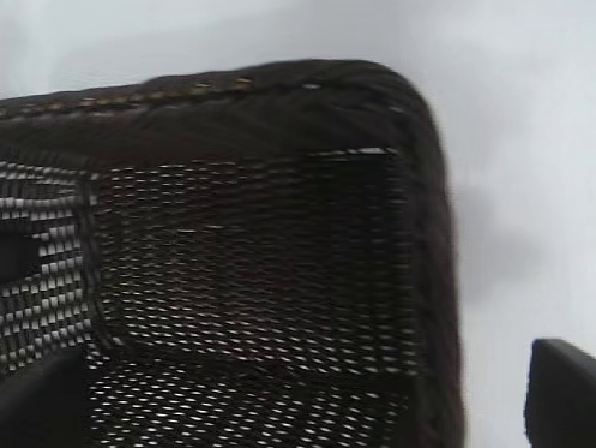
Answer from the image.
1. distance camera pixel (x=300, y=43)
15.2 in
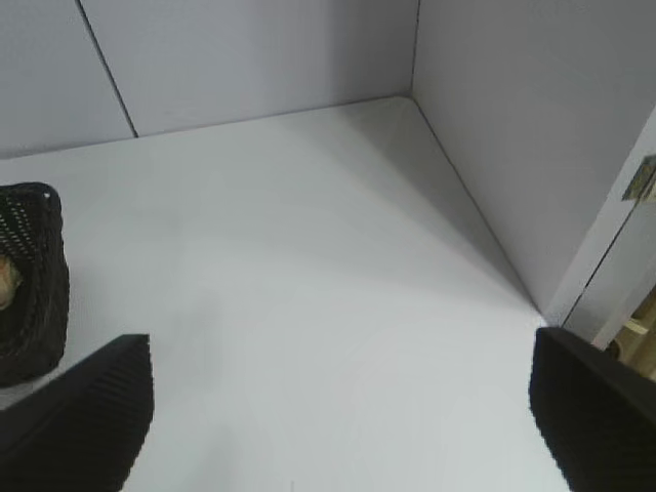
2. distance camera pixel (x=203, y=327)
19.1 in
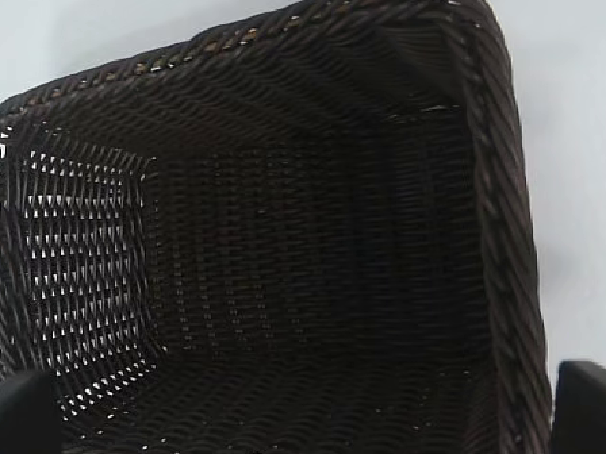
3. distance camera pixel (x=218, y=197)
15.8 in
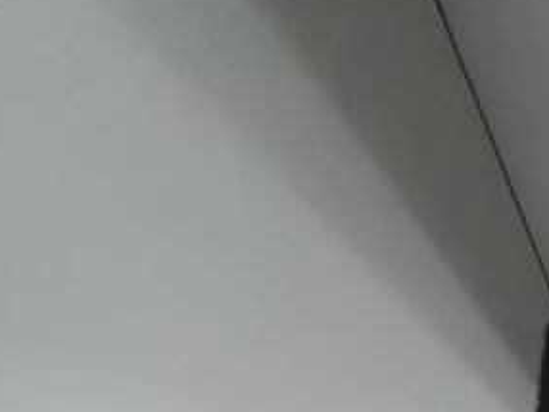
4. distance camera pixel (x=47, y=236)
21.0 in
